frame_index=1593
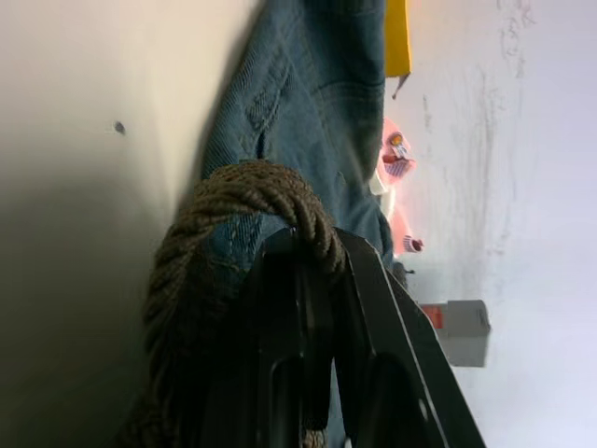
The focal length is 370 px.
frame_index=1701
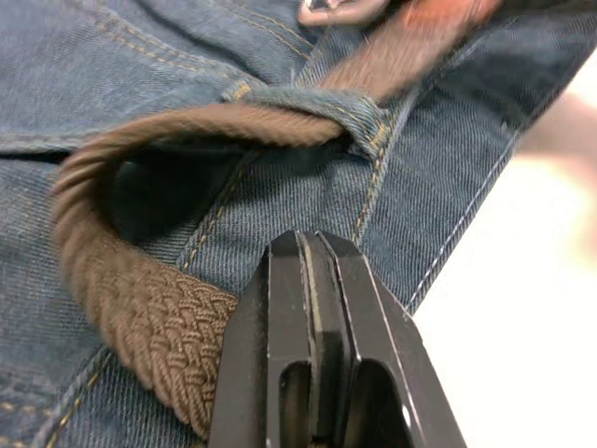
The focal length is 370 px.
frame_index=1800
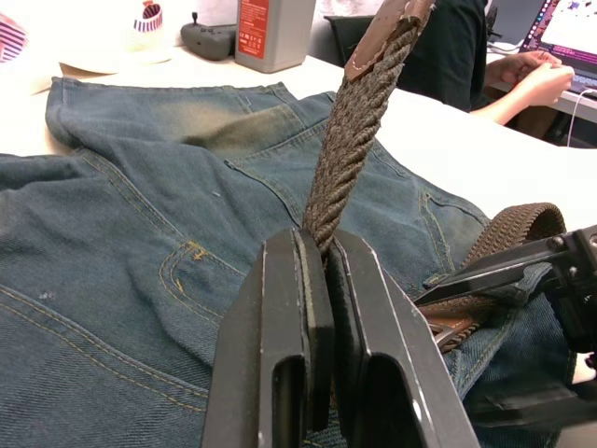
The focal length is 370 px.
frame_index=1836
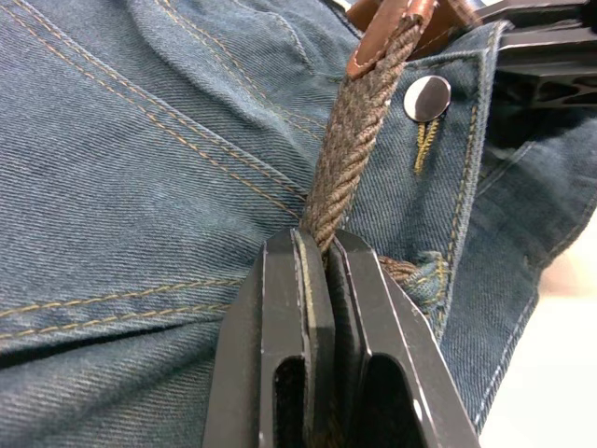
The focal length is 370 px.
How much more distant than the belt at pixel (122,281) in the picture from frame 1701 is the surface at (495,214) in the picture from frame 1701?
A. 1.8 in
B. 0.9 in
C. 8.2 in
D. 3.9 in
A
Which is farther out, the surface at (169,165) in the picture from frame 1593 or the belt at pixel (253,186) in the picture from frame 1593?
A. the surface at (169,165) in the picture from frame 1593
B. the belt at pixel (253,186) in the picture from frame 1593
A
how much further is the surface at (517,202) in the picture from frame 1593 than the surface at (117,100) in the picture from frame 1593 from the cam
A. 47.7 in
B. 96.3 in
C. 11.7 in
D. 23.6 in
D
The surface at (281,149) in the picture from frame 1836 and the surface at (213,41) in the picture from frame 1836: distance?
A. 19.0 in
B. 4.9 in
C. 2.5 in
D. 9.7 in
C
